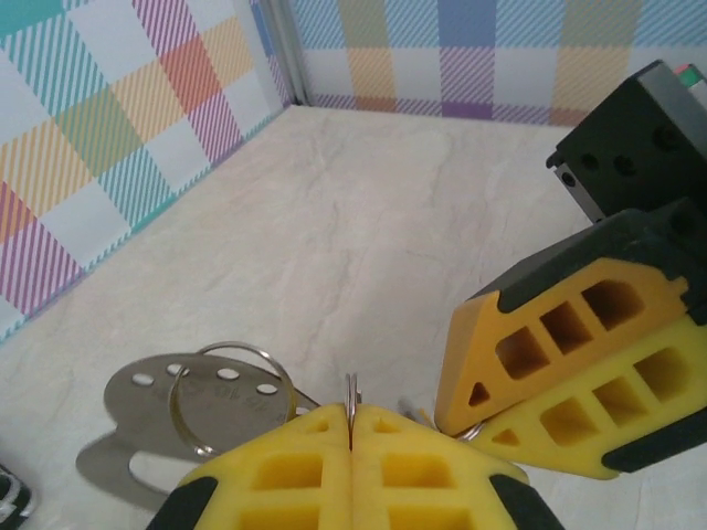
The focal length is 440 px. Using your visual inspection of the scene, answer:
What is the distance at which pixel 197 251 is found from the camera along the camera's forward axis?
549 mm

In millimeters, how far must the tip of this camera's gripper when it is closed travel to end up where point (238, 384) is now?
27

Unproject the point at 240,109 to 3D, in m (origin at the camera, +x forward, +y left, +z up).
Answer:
(0.770, 0.190, 0.279)

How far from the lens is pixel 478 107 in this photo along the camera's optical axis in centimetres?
71.9

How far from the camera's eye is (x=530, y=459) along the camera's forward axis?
0.341 feet

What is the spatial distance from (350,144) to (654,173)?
0.59 m

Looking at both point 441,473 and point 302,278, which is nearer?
point 441,473

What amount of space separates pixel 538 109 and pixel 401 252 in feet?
1.26

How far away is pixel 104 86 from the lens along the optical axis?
0.57 metres

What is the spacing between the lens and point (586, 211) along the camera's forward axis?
149 mm

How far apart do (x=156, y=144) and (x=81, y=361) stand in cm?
34.4

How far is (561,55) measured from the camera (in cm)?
60.4

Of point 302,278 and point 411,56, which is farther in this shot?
point 411,56

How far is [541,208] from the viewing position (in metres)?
0.48

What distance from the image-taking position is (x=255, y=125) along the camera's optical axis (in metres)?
0.81

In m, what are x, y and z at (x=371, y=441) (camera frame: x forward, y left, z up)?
(0.074, -0.004, -0.030)

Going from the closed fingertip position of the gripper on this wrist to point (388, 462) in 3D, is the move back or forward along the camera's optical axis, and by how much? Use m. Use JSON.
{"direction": "back", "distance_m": 0.022}

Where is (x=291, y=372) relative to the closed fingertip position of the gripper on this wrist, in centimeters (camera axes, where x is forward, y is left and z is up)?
(30.0, 5.2, -6.1)

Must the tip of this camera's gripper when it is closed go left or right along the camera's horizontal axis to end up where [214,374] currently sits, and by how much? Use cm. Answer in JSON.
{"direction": "left", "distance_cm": 3.0}

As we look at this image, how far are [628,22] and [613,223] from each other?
61.3 cm

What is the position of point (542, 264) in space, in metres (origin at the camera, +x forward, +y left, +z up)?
(0.102, -0.046, 0.000)

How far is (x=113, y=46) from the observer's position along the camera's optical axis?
1.848 ft

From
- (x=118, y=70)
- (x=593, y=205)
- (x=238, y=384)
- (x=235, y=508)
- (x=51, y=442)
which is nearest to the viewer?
(x=235, y=508)

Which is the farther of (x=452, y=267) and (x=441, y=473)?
(x=452, y=267)

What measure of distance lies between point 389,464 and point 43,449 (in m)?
0.44

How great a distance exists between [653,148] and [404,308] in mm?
324

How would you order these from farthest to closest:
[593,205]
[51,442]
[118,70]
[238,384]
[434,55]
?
1. [434,55]
2. [118,70]
3. [51,442]
4. [593,205]
5. [238,384]
